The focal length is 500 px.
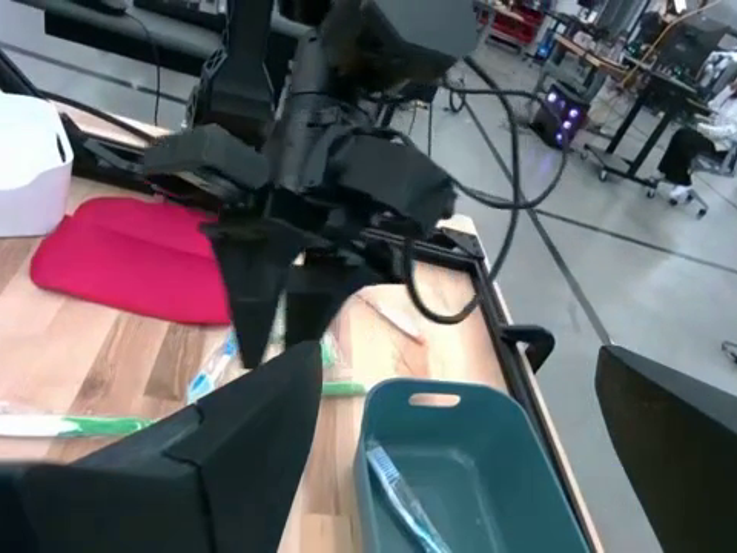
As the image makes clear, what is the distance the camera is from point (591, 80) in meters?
4.722

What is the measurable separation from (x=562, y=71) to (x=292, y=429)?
5.839m

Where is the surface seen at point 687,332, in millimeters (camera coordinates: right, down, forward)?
(1795, 316, 2644)

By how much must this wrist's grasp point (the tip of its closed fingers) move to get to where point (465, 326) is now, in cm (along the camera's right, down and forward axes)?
(10.2, 4.3, 50.8)

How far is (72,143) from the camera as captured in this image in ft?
1.926

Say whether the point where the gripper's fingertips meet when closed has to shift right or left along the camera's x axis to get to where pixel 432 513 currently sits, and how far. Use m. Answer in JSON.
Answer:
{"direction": "right", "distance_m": 0.031}

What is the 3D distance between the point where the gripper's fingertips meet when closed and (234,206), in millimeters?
181

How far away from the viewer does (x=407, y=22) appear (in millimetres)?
230

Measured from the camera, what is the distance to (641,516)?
155.3 cm

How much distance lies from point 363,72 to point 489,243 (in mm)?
2553

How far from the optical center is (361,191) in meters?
0.262

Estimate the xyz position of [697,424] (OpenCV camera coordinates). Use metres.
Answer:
(0.049, 0.022, 0.069)

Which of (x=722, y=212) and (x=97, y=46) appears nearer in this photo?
(x=97, y=46)

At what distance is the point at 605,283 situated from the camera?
9.161 feet

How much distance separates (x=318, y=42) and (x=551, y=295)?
2.415 metres

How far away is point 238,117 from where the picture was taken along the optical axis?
0.585 m

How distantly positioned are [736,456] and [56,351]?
0.465 m

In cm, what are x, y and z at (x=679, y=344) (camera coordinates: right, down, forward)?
(166.4, 36.6, 251.7)

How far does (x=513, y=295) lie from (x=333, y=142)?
2.223 metres

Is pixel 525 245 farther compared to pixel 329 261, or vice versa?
pixel 525 245

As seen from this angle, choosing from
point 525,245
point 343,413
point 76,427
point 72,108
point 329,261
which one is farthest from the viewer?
point 525,245

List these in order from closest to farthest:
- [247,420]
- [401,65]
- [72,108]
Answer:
[247,420] → [401,65] → [72,108]

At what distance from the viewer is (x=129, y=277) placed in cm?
49.9

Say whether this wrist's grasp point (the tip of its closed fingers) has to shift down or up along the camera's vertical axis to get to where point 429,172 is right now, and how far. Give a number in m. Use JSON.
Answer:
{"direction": "up", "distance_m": 0.073}

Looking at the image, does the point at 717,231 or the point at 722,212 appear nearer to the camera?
the point at 717,231

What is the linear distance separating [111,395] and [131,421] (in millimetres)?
33

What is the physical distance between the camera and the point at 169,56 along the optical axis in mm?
878
